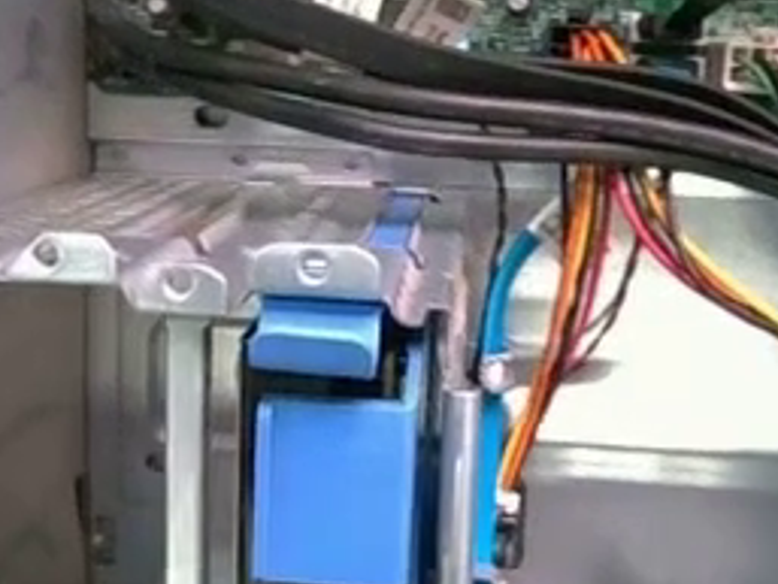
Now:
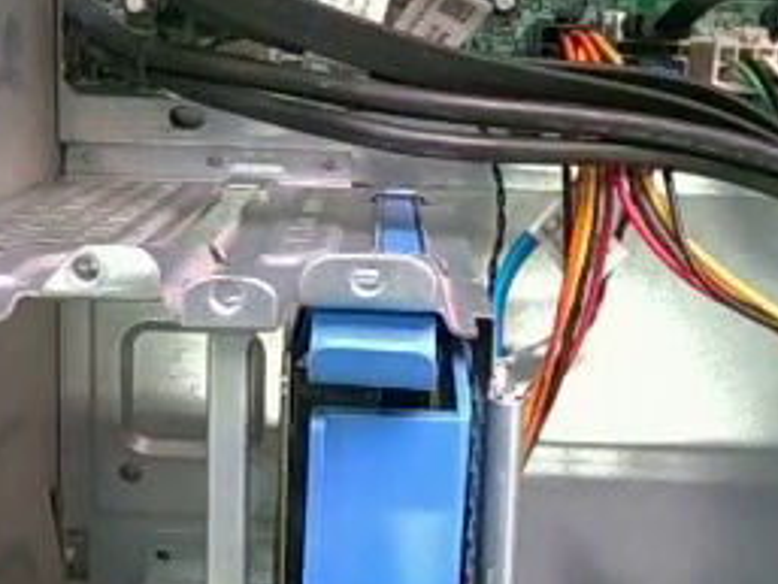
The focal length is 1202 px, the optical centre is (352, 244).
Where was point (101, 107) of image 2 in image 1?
[129, 106]
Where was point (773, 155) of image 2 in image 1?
[770, 155]
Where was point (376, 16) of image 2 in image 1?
[370, 15]
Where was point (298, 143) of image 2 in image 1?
[317, 142]
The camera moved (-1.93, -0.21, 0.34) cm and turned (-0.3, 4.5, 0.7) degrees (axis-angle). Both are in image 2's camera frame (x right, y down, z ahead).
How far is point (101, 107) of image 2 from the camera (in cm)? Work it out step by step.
Same point in image 1: (129, 106)
Lens distortion: small
Corrected for the turn = (129, 106) rotated by (0.3, -4.5, -0.7) degrees = (28, 100)
Disparity in x = 28 − 101 = -73 px
Pixels from centre = 28 − 352 = -324 px
Depth = (focal length × move right − pixels from centre × move ahead) ÷ disparity = (1202 × (-1.93) − (-324) × 0.34) ÷ (-73) = (-2319.86 − (-110.16)) ÷ (-73) = -2209.7 ÷ (-73) = 30.3 cm
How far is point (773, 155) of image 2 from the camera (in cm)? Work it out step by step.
Same point in image 1: (770, 155)
Lens distortion: small
Corrected for the turn = (770, 155) rotated by (0.3, -4.5, -0.7) degrees = (666, 146)
Disparity in x = 666 − 773 = -107 px
Pixels from centre = 666 − 352 = 314 px
Depth = (focal length × move right − pixels from centre × move ahead) ÷ disparity = (1202 × (-1.93) − 314 × 0.34) ÷ (-107) = (-2319.86 − 106.76) ÷ (-107) = -2426.62 ÷ (-107) = 22.7 cm
